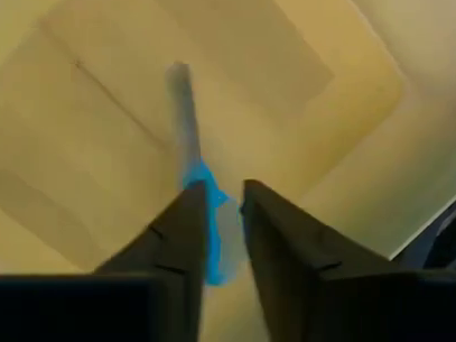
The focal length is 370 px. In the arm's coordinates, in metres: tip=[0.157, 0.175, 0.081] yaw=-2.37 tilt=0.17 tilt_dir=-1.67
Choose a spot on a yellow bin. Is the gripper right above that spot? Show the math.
Yellow bin: at (365, 83)
Spot straight below the gripper: (196, 129)
Error right in the image ≈ 0.097 m
Error up in the image ≈ 0.024 m
Image right, in the arm's axes = (cos(yaw), sin(yaw)) = (cos(-2.37), sin(-2.37)) = (-0.717, -0.697)
Image up, in the arm's axes = (-sin(yaw), cos(yaw)) = (0.697, -0.717)
Move = error right × image right + error up × image up = 0.097 × (-0.717, -0.697) + 0.024 × (0.697, -0.717) = (-0.053, -0.085) m
Target = tip + move = (0.157, 0.175) + (-0.053, -0.085) = (0.104, 0.090) m
Length of the move = √((-0.053)² + (-0.085)²) = 0.100 m
Lined up (within 0.02 m)? 0.100 ≥ 0.02, so no
